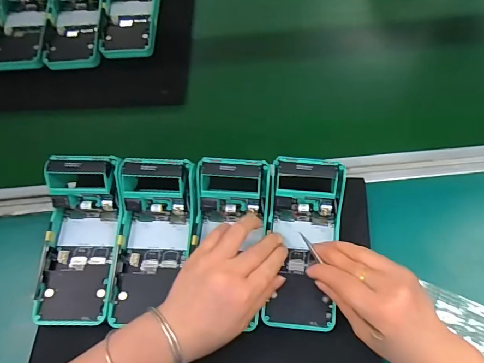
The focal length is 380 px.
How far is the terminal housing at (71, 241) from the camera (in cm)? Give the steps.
Opposite edges: (85, 156), (71, 325)
True size ≈ 18.3 cm
Size in pixels = √((85 − 71)² + (325 − 156)²) = 170 px
Distance from the camera = focal length × true size ÷ size in pixels = 380 × 18.3 ÷ 170 = 40.9 cm
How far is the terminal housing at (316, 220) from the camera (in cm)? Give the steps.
Opposite edges: (309, 159), (297, 330)
True size ≈ 18.2 cm
Size in pixels = √((309 − 297)² + (330 − 159)²) = 171 px
Distance from the camera = focal length × true size ÷ size in pixels = 380 × 18.2 ÷ 171 = 40.4 cm
